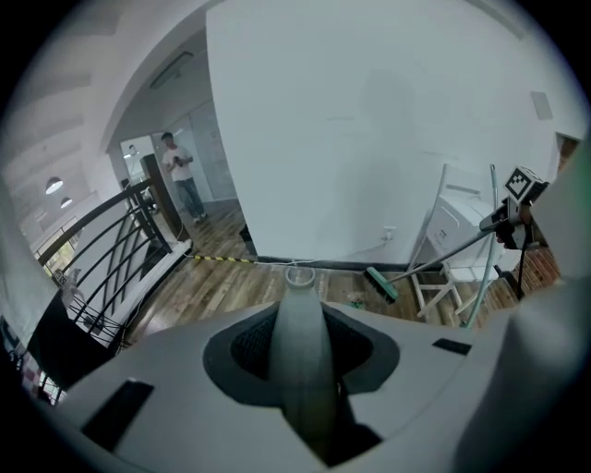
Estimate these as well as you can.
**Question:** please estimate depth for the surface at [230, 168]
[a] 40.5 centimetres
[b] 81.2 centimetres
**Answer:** b

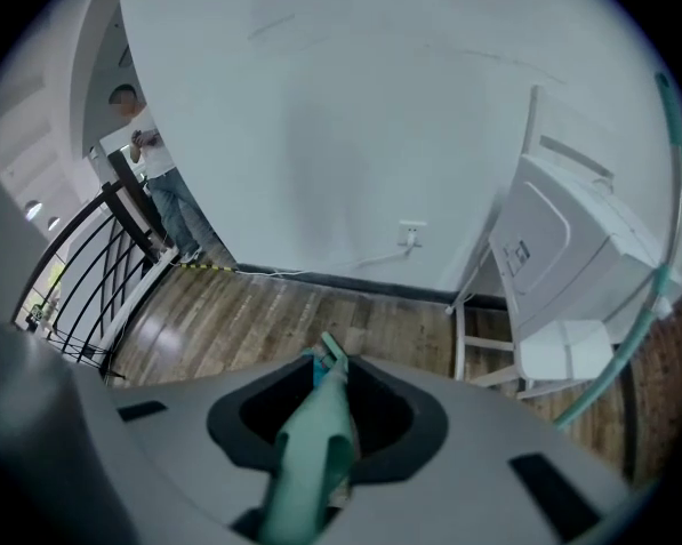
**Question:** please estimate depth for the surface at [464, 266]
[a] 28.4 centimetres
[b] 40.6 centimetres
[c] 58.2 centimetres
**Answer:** c

